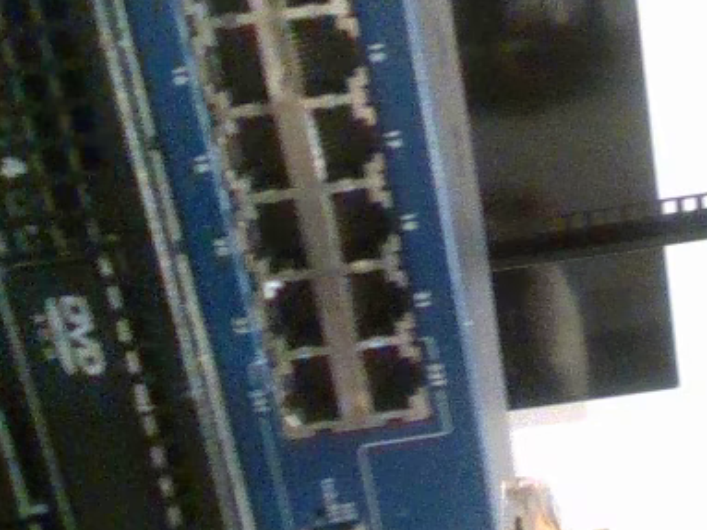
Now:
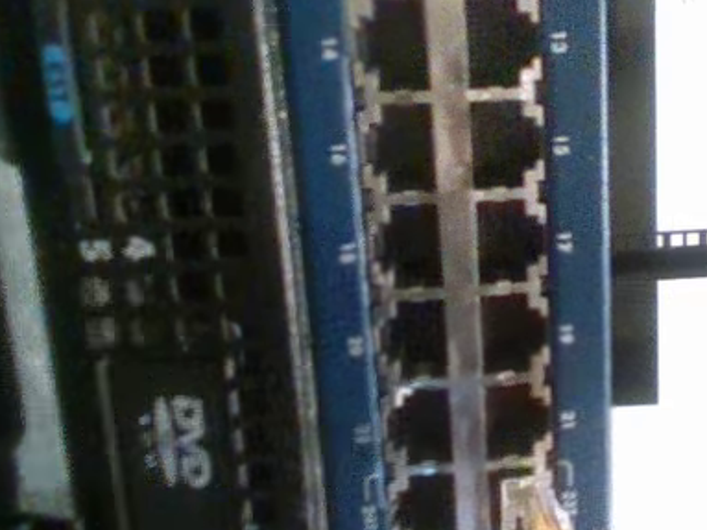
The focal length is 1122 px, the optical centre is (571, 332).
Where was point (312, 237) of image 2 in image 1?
[170, 151]
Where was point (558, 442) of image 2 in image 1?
[419, 320]
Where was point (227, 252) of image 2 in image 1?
[89, 165]
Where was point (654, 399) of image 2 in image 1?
[675, 381]
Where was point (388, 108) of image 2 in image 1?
[218, 31]
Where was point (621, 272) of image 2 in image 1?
[601, 246]
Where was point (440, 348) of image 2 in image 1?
[298, 242]
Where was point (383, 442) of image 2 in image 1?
[261, 332]
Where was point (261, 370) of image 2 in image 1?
[135, 269]
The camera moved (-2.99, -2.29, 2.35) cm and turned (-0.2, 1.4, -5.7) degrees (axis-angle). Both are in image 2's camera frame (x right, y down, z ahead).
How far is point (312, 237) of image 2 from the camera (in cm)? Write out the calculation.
Same point in image 1: (170, 151)
Lens distortion: small
Corrected for the turn = (170, 151) rotated by (0.2, -1.4, 5.7) degrees = (159, 105)
Shift in x = 159 - 312 = -153 px
Pixels from centre = 159 - 571 = -412 px
Depth = (focal length · move right - pixels from centre · move ahead) / shift = (1122 · (-2.99) - (-412) · 2.35) / (-153) = (-3354.78 - (-968.2)) / (-153) = -2386.58 / (-153) = 15.6 cm
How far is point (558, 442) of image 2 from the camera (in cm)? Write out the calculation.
Same point in image 1: (419, 320)
Lens distortion: small
Corrected for the turn = (419, 320) rotated by (0.2, -1.4, 5.7) degrees = (393, 300)
Shift in x = 393 - 558 = -165 px
Pixels from centre = 393 - 571 = -178 px
Depth = (focal length · move right - pixels from centre · move ahead) / shift = (1122 · (-2.99) - (-178) · 2.35) / (-165) = (-3354.78 - (-418.3)) / (-165) = -2936.48 / (-165) = 17.8 cm
